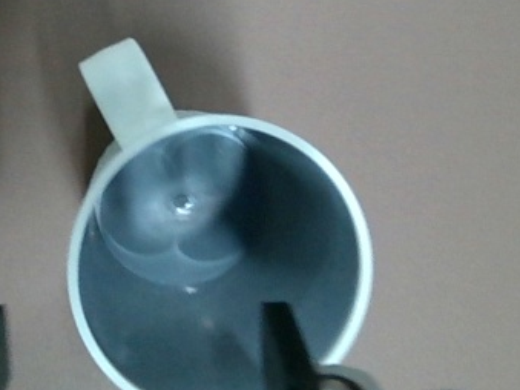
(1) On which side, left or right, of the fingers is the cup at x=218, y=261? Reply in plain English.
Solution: Looks like right.
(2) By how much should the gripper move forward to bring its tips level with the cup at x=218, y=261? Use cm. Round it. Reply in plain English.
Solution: It's 7 centimetres.
